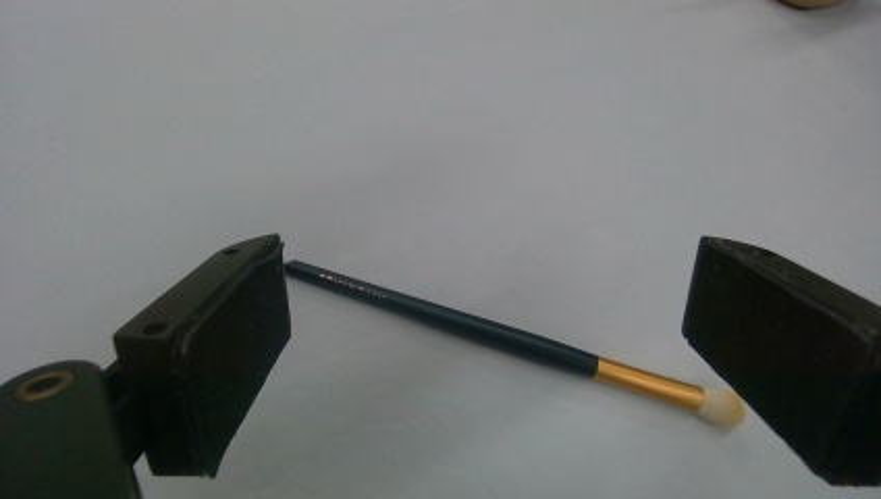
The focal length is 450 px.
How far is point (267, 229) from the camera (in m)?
0.163
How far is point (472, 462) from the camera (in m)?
0.132
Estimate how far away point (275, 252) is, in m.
0.092
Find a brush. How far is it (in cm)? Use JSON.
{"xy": [717, 404], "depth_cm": 14.2}
